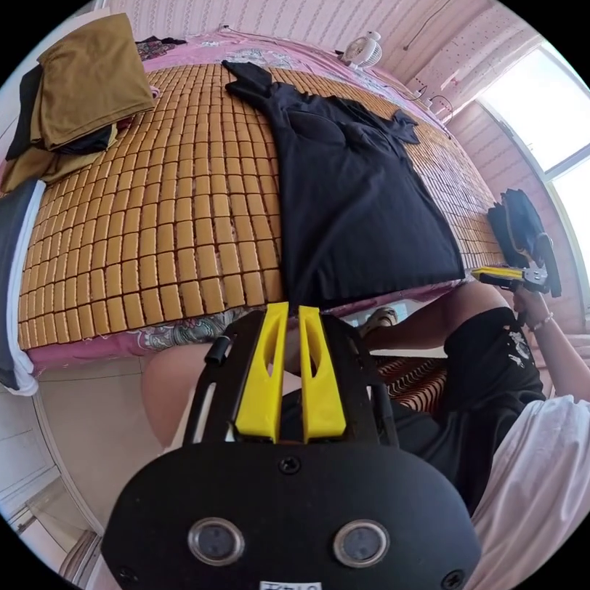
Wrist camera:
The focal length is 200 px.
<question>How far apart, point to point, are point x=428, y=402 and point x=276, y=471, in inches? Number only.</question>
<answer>16.6</answer>
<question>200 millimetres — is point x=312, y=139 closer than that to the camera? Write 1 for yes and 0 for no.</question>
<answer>0</answer>
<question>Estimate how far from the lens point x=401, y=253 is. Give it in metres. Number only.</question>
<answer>0.367</answer>
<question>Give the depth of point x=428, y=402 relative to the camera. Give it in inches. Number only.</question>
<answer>12.6</answer>
